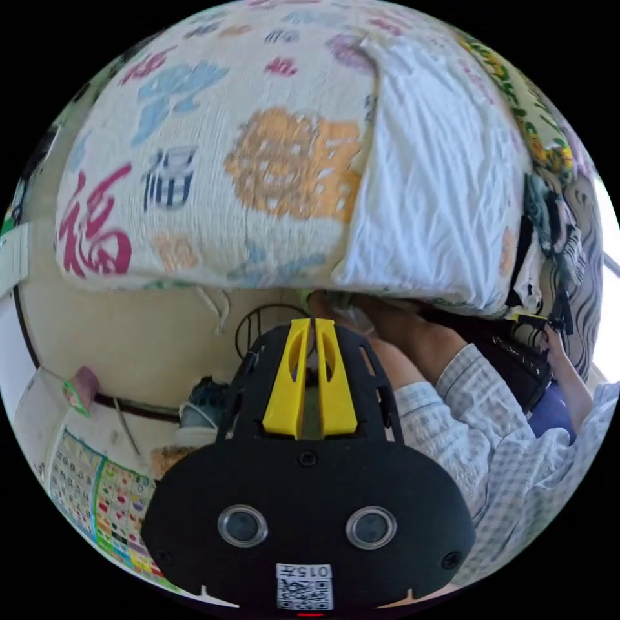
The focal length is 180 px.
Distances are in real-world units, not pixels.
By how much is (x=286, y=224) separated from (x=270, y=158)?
0.328 feet

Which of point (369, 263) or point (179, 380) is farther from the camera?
point (179, 380)

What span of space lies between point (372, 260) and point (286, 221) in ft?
0.52

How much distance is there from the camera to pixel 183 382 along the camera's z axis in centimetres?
98.4

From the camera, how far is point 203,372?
0.98 metres

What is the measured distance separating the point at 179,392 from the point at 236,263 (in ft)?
4.28

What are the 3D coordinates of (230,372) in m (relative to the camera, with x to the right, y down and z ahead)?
(-0.511, 0.350, 1.012)

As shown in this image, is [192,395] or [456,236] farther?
[192,395]

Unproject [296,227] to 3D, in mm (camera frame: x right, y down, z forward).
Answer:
(-23, -121, 233)

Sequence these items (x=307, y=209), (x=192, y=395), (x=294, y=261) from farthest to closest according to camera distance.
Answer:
(x=192, y=395), (x=294, y=261), (x=307, y=209)

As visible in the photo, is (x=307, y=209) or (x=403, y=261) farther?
(x=403, y=261)

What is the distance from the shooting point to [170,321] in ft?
2.61

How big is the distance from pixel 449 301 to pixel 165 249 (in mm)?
700

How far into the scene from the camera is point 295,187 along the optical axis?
21.0 cm

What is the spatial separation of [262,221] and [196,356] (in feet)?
3.29

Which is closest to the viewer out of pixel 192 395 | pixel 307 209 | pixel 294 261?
pixel 307 209

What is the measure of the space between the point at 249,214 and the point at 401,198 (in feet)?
0.79

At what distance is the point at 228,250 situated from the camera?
23.2 cm

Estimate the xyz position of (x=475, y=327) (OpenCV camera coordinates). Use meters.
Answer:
(0.753, 0.056, 0.644)

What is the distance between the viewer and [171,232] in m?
0.19

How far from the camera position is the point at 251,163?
7.19 inches

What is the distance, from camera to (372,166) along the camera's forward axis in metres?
0.21

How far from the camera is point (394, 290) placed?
0.40m
